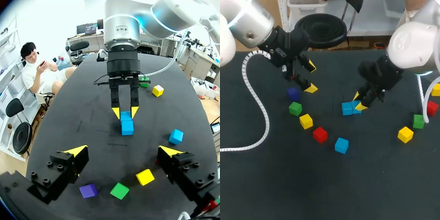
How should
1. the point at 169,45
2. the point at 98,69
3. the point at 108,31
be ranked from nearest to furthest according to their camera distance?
1. the point at 108,31
2. the point at 98,69
3. the point at 169,45

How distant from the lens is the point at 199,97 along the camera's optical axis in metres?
1.247

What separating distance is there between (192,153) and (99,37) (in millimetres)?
3235

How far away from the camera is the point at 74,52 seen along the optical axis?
6.537 ft

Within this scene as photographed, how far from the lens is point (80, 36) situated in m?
1.944

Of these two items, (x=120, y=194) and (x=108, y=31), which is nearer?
(x=120, y=194)

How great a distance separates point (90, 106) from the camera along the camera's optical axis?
340 mm

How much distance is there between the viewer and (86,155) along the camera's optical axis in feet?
0.337

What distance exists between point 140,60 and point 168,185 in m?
0.649

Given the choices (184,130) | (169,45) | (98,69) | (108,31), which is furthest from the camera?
(169,45)

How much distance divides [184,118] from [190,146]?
0.107m

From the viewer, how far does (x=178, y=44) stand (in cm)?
158.5

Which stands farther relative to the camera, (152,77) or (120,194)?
(152,77)

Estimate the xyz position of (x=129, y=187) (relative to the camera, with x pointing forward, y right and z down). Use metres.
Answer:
(0.174, 0.040, 0.187)

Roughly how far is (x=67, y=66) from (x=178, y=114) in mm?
1976

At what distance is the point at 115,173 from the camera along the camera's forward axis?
0.202 metres

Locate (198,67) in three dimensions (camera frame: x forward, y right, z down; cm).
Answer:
(110.4, 161.8, -83.5)

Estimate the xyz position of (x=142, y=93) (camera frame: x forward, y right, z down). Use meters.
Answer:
(0.355, 0.124, -0.064)

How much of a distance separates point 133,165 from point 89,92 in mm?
310

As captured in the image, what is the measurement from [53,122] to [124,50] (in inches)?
12.84

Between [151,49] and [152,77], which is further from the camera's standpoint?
[151,49]

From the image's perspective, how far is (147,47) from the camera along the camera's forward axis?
222.5 cm

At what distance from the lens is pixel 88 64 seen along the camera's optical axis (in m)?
0.555
